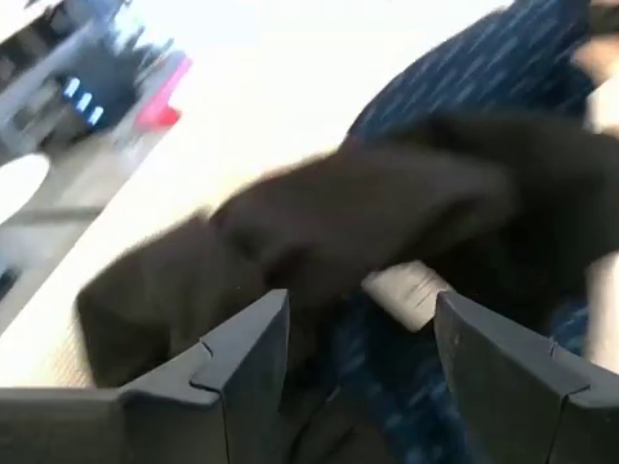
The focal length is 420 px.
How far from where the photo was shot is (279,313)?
0.291 feet

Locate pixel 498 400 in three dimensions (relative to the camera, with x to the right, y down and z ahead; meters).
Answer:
(0.034, 0.030, 0.073)

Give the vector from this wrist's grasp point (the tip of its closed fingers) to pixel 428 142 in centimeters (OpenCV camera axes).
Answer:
(5.1, -6.9, 11.8)

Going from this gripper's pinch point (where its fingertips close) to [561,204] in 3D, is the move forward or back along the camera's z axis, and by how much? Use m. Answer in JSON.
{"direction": "forward", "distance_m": 0.072}

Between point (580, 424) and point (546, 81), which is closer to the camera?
point (580, 424)

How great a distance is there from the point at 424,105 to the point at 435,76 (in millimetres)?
20

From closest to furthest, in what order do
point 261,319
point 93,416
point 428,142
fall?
point 93,416 → point 261,319 → point 428,142

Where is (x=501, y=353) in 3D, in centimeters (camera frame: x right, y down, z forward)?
(3.3, 2.1, 7.1)

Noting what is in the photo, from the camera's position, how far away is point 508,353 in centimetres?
6.9

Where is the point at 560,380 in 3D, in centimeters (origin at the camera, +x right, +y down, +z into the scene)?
(3.7, 2.2, 5.9)

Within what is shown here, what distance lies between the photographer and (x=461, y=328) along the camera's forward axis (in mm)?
86

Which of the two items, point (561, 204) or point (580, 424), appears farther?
point (561, 204)

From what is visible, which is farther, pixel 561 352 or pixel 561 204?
pixel 561 204

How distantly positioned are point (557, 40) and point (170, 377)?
0.856 ft

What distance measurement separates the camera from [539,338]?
0.241 ft

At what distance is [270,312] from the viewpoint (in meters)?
0.088

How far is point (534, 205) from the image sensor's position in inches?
7.50

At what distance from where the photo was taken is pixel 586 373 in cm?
6.1

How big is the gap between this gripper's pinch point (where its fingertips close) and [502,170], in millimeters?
128

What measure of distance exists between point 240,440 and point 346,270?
5.23 inches

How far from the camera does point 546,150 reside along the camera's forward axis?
0.619ft

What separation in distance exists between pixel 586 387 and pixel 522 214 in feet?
0.510

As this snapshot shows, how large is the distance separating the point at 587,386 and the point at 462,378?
32 millimetres

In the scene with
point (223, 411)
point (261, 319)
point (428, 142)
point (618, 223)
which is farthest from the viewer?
point (428, 142)

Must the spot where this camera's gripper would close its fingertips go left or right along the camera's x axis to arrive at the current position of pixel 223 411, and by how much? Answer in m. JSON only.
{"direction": "left", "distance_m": 0.026}

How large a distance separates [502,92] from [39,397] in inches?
10.36

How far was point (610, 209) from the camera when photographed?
163mm
